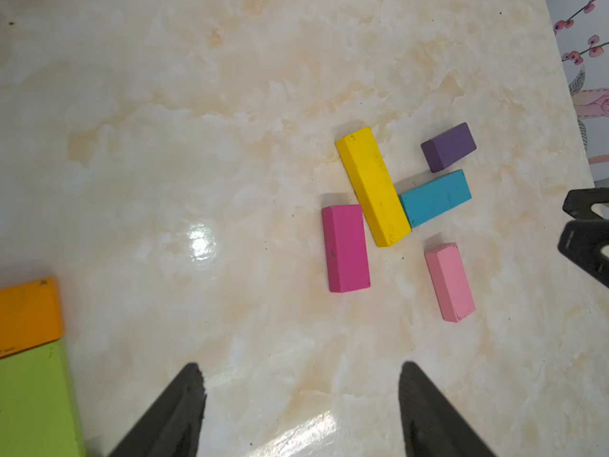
Aligning the TCP with the yellow block seen at column 359, row 151 requires a shift to the right.
The lateral move that lines the hand up with the magenta block seen at column 343, row 218 is 0.030 m to the right.
The end effector points straight at the green block seen at column 31, row 413 after shifting 0.123 m to the left and 0.056 m down.
The gripper's remaining advance to be level with the yellow block seen at column 359, row 151 is 0.187 m.
